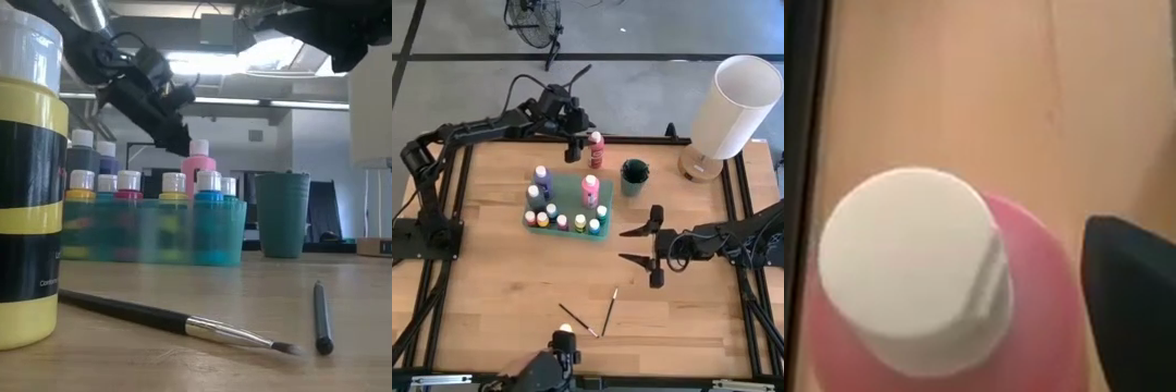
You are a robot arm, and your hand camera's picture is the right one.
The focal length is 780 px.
The point at (950, 10) and the point at (902, 385) differ in depth, and the closer of them is the point at (902, 385).
In camera coordinates, the pink bottle at (937, 321) has a depth of 11.0 centimeters.
The camera depth at the point at (784, 23) is 33.2 centimeters.
